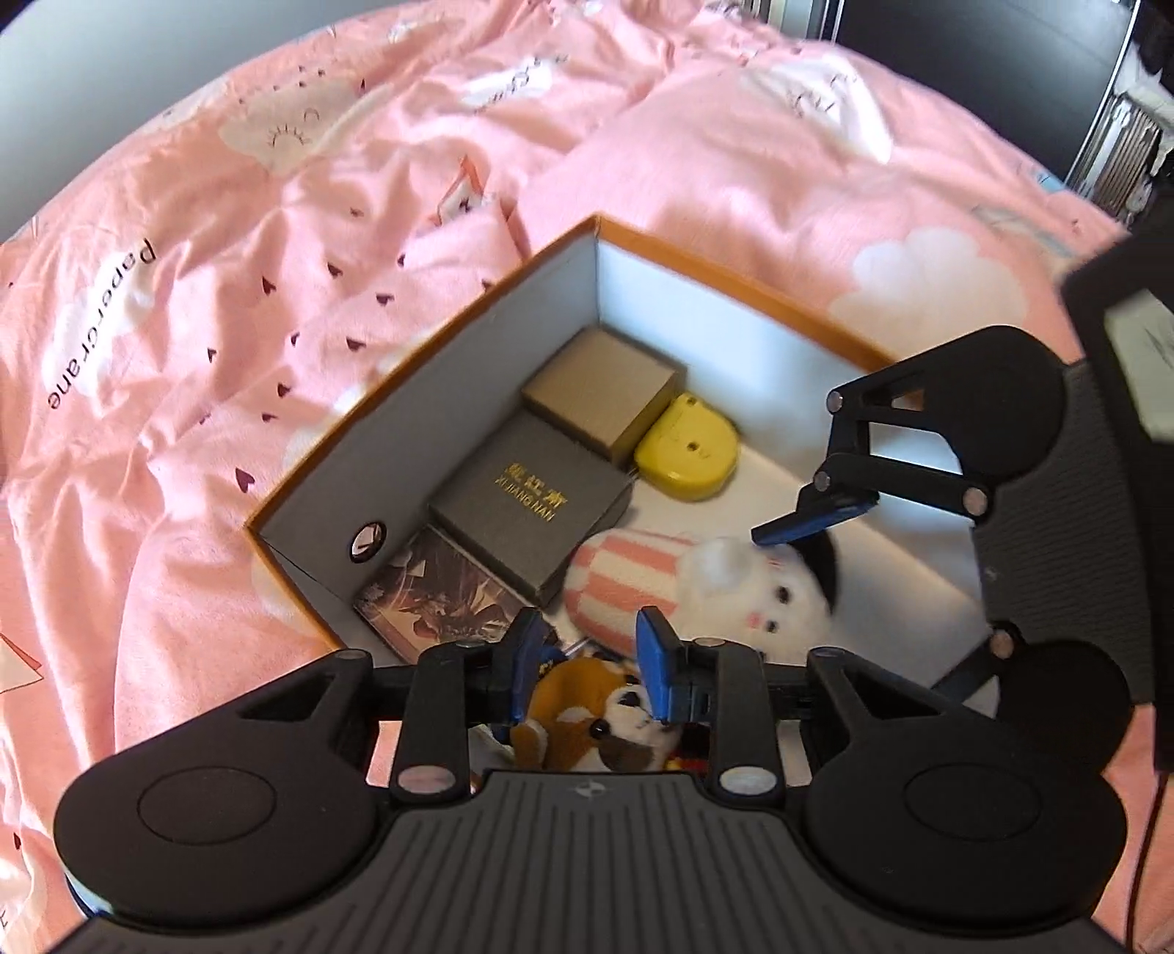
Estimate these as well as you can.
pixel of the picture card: (434, 602)
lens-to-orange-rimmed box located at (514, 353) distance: 259 mm.
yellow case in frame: True.
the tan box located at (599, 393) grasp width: 64 mm.
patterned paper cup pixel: No patterned paper cup in view.
